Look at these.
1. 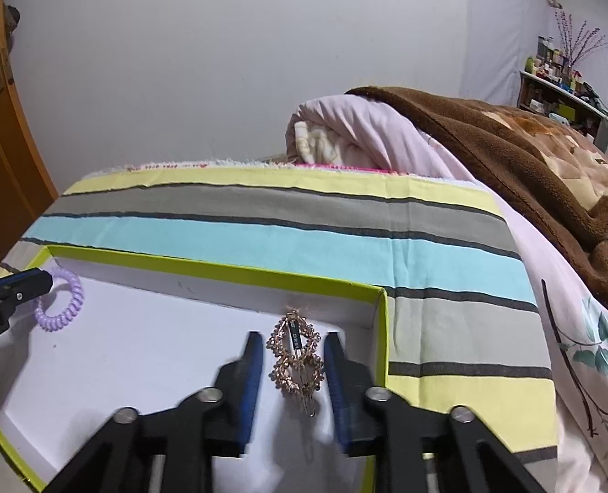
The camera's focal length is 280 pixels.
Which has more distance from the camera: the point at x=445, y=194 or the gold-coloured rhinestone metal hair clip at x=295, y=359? point at x=445, y=194
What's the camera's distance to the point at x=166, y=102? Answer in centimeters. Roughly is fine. 95
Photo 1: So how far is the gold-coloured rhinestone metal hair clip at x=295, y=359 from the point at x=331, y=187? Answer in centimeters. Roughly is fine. 17
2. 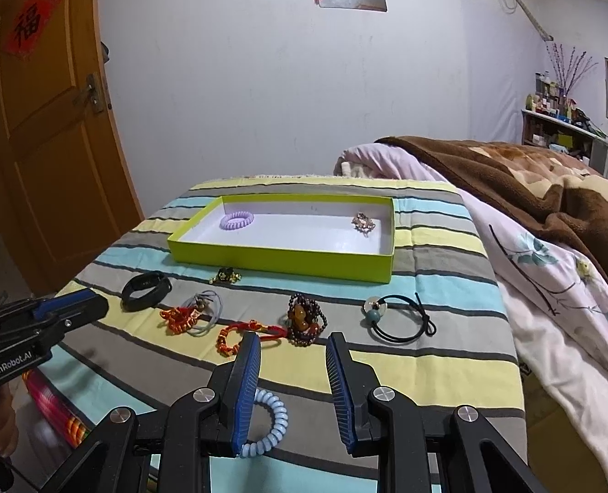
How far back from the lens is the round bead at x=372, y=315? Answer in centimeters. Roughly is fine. 23
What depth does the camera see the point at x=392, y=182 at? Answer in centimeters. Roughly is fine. 52
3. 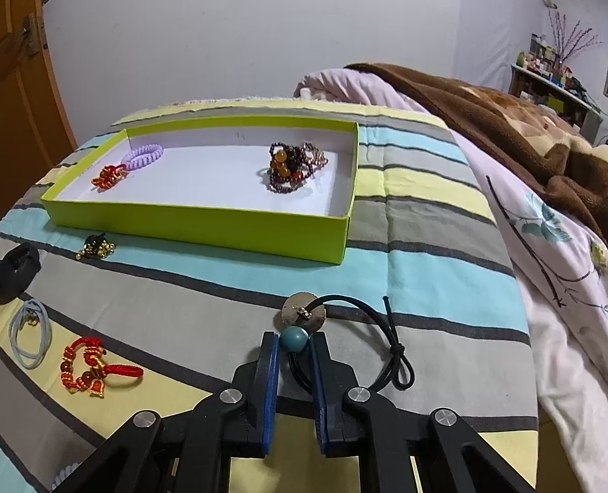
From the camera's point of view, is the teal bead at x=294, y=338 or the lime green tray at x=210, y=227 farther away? lime green tray
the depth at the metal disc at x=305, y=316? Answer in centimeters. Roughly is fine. 13
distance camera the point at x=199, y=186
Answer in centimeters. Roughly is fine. 22
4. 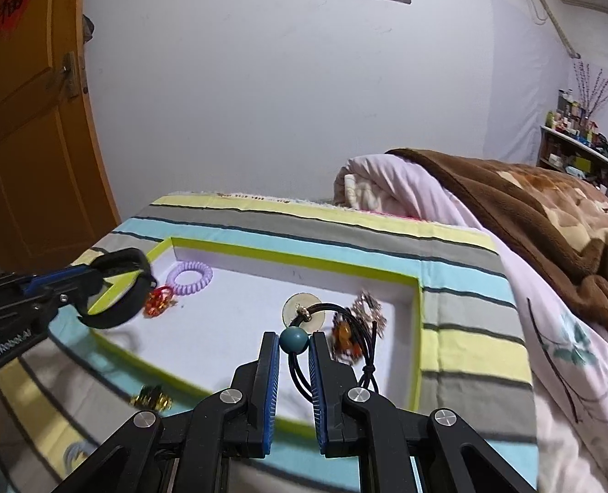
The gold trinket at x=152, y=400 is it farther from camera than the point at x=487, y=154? no
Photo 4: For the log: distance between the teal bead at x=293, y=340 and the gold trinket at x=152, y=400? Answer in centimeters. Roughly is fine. 14
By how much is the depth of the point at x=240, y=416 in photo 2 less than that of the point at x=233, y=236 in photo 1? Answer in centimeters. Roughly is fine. 14
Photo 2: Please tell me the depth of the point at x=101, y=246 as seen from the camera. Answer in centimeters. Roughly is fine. 110
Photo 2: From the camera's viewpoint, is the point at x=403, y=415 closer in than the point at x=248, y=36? yes
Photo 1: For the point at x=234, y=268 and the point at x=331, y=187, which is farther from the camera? point at x=331, y=187
